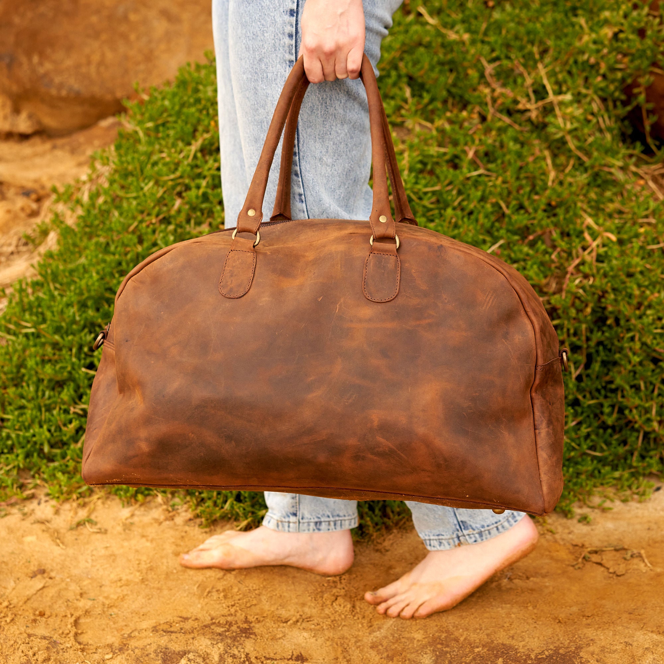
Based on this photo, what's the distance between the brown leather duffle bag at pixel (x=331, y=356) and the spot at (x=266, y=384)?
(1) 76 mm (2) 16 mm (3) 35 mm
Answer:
(1) 76 mm
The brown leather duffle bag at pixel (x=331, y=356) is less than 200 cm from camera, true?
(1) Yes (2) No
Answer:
(1) Yes
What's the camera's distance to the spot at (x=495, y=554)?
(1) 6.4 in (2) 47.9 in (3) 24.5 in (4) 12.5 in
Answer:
(2) 47.9 in
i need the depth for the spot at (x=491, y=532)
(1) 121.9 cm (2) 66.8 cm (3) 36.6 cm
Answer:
(1) 121.9 cm
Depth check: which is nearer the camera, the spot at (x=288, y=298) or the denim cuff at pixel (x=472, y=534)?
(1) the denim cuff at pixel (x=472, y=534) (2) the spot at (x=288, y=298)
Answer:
(2) the spot at (x=288, y=298)
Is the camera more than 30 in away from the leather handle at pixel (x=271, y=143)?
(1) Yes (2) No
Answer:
(1) Yes
